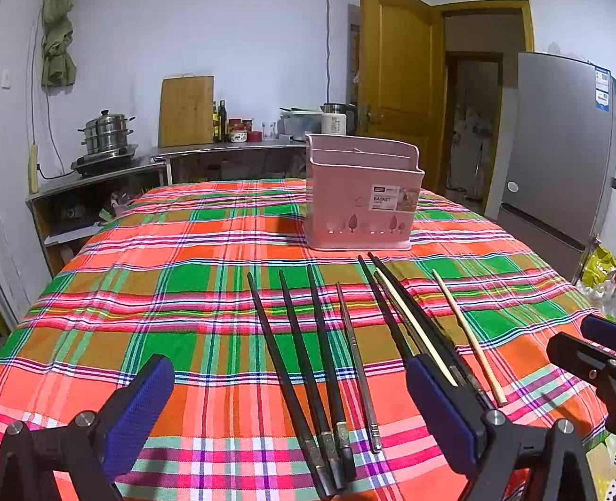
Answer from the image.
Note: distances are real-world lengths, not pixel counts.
pixel column 72, row 120 distance from pixel column 296, row 84 ... 1.453 metres
closest between pixel column 111, row 350 and pixel column 296, row 84 ... pixel column 111, row 350
sensor-to-pixel column 381, row 48 distance ... 1.497 metres
pixel column 443, row 219 depth ... 0.501 metres
